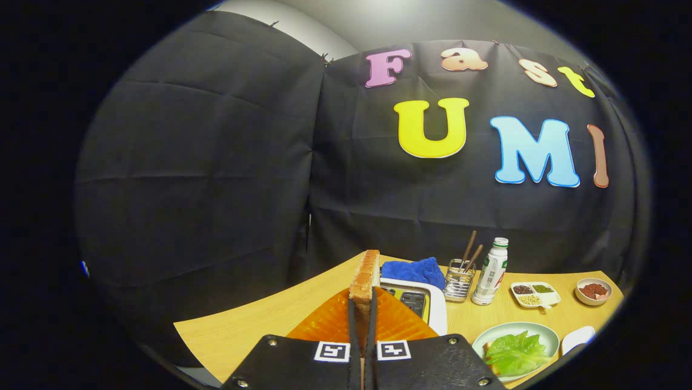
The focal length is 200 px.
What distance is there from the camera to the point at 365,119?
0.866 meters

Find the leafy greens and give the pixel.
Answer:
[515, 352]

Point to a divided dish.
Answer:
[535, 295]

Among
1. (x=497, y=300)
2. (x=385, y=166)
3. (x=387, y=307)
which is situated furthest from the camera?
(x=385, y=166)

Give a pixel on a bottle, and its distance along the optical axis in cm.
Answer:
(491,272), 32.7 cm

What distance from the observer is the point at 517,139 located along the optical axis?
1.612ft

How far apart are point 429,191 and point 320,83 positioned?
3.087 ft

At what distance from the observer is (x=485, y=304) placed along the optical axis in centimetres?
32.6

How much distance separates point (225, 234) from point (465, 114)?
3.567 feet

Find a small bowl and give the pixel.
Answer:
[593, 291]

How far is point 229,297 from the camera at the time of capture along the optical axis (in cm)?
64.0

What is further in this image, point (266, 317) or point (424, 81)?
point (424, 81)

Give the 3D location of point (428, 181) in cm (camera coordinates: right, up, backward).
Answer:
(30.5, 6.2, -69.7)

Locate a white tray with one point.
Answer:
[578,339]

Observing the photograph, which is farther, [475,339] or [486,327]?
[486,327]

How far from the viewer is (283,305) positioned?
37.6 centimetres

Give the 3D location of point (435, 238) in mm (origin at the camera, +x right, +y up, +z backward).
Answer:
(329, -180, -658)

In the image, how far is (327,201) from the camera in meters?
0.948

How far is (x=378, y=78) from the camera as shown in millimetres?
853

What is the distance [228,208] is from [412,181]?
2.390ft

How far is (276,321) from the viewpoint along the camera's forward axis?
31.2 centimetres

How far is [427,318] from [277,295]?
1.307 feet

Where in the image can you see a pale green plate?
(545, 333)
